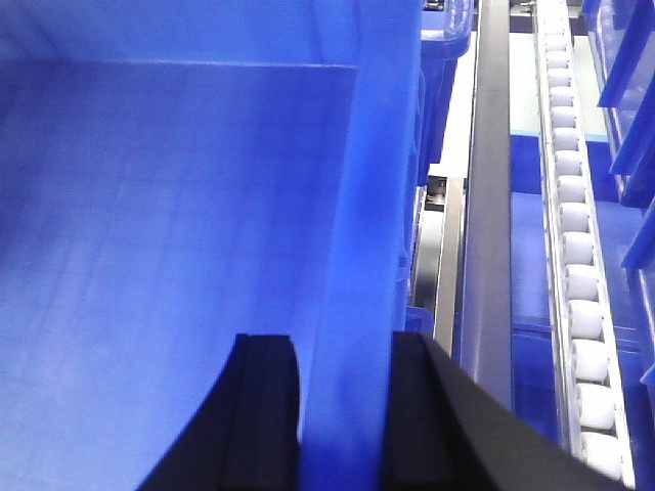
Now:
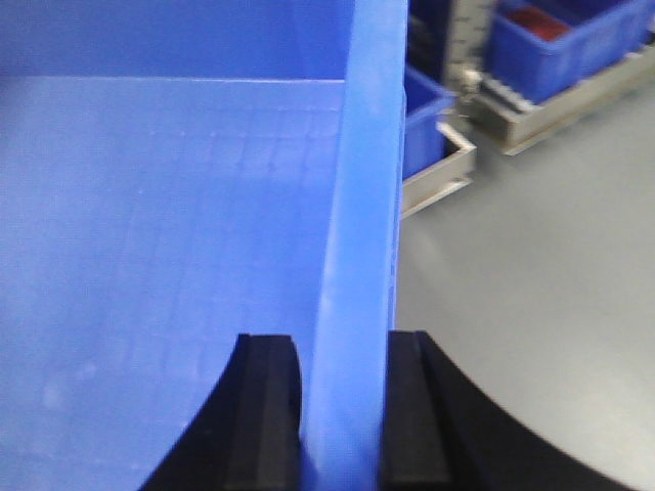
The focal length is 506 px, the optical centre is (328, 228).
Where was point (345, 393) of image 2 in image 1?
[360, 325]
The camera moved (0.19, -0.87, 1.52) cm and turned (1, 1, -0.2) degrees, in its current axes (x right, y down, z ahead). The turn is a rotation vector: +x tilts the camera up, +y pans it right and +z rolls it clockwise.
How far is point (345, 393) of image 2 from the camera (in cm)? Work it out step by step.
Match in image 1: (360, 325)
Lens distortion: small
Without the rotation = (360, 325) rotated by (-1, -1, 0.2) degrees = (351, 334)
Parallax in y = 334 - 393 = -59 px
Pixels from centre = 334 - 228 = 106 px
Depth = (focal length * move down - pixels from centre * move ahead) / parallax = (506 * (-0.87) - 106 * 1.52) / (-59) = (-440.22 - 161.12) / (-59) = -601.34 / (-59) = 10.2 cm
